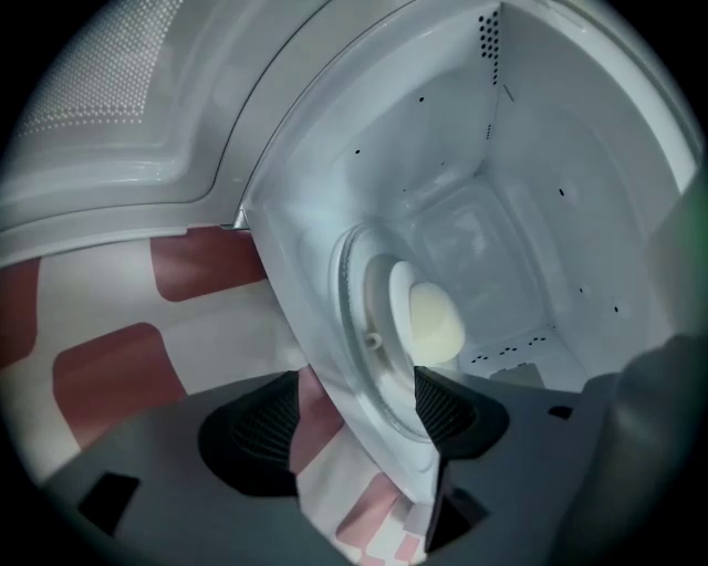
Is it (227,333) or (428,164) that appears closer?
(227,333)

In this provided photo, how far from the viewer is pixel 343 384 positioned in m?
0.093

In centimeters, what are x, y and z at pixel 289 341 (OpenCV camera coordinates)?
(-5.1, 4.3, 12.0)

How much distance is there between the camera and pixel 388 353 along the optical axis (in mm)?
122

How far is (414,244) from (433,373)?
0.252 m

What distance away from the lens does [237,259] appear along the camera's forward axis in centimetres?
11.2

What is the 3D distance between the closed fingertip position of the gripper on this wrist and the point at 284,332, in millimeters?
66

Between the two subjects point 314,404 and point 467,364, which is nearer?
point 314,404

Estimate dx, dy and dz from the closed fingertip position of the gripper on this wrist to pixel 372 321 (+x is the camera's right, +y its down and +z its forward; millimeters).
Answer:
(5, -26, 17)

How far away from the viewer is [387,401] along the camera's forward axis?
97 millimetres

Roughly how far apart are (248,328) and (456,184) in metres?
0.317

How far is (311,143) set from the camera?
0.233 ft

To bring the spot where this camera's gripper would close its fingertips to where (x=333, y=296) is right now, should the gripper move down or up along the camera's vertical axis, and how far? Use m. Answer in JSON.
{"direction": "up", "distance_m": 0.046}

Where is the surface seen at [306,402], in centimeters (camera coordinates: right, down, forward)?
(-3.7, 8.9, 10.9)

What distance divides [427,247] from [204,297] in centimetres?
30.6

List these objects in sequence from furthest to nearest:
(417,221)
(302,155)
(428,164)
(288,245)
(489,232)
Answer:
(417,221) → (489,232) → (428,164) → (288,245) → (302,155)

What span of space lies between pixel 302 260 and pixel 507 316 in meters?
0.320

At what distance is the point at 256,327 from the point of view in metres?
0.107

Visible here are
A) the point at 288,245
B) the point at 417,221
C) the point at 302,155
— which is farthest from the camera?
the point at 417,221

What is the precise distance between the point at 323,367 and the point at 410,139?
202mm

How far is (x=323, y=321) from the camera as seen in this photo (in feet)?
0.308

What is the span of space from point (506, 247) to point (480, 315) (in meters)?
0.122

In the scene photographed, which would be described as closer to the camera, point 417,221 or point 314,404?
point 314,404

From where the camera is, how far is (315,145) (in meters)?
0.074

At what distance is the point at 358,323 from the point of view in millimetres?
111

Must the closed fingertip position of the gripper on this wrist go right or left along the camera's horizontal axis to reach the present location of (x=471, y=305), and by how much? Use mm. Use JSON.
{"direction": "right", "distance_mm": 194}

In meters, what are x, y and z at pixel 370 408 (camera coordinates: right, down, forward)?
(0.009, 0.076, 0.090)
